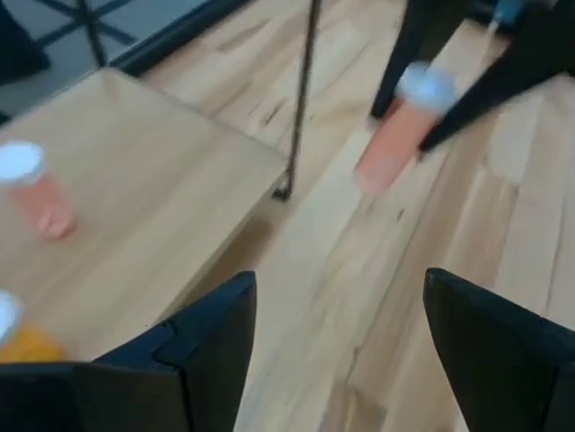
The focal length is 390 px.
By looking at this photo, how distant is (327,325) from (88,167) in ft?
0.69

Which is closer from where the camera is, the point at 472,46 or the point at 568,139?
the point at 568,139

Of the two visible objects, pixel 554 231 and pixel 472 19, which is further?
pixel 472 19

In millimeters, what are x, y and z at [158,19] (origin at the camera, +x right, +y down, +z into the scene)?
(-152, -232, 466)

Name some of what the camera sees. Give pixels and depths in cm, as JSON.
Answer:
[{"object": "pinkish-red medicine bottle", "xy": [391, 143], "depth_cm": 18.3}]

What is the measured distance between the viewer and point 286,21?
51.9 centimetres

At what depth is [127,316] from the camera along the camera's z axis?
9.01 inches

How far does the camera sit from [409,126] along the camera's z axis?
17.2 centimetres

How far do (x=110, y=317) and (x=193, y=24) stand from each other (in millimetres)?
374

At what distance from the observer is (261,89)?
43.2 cm

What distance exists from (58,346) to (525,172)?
43.2 cm

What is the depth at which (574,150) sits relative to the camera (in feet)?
1.39

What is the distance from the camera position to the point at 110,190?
0.28 metres

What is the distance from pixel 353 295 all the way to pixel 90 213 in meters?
0.20

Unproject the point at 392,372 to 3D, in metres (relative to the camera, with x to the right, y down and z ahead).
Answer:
(0.074, 0.110, 0.268)

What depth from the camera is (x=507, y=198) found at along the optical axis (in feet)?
1.22

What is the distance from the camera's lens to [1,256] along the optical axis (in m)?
0.24

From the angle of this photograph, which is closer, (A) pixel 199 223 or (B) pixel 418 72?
(B) pixel 418 72
